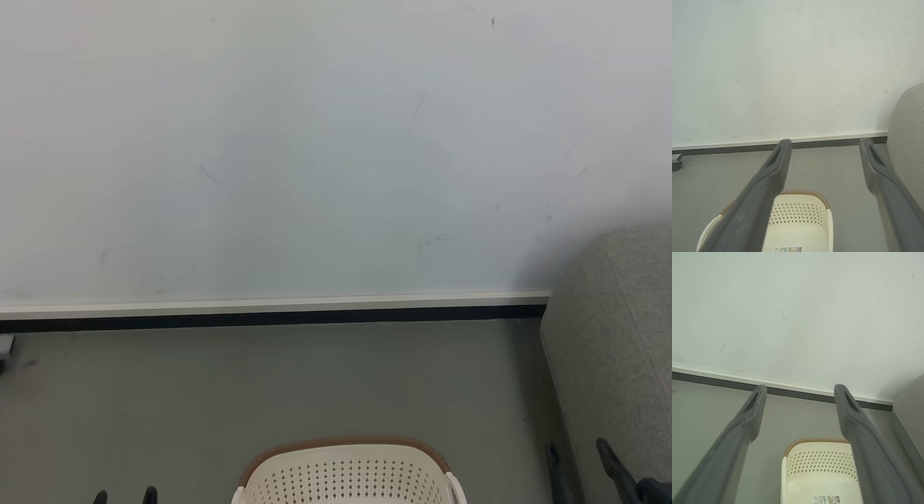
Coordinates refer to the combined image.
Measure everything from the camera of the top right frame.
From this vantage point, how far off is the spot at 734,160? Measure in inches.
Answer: ~35.5 inches
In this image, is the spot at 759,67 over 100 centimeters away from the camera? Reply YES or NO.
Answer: NO
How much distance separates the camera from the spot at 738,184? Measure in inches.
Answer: ~30.1 inches
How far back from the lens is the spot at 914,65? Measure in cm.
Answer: ~53.4 centimeters
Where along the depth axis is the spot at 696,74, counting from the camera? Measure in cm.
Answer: ~73.8 centimeters
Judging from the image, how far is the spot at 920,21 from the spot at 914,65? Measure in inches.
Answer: ~5.2 inches
